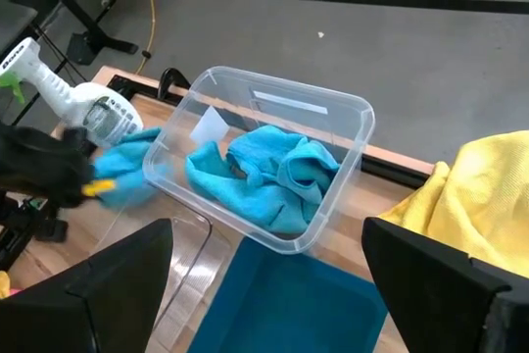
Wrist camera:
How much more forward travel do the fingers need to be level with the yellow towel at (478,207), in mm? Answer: 244
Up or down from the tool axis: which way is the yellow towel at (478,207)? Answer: down
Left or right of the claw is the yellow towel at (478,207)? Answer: right
